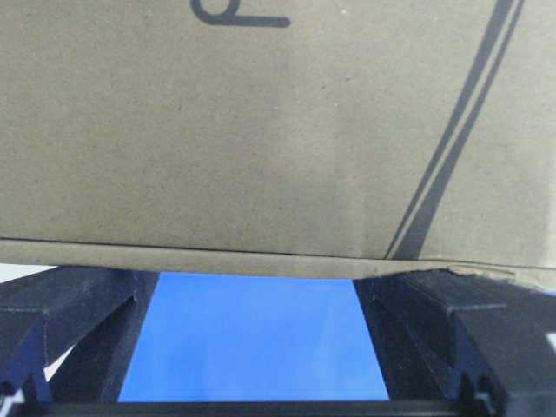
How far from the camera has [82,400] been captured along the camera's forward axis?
11.6 cm
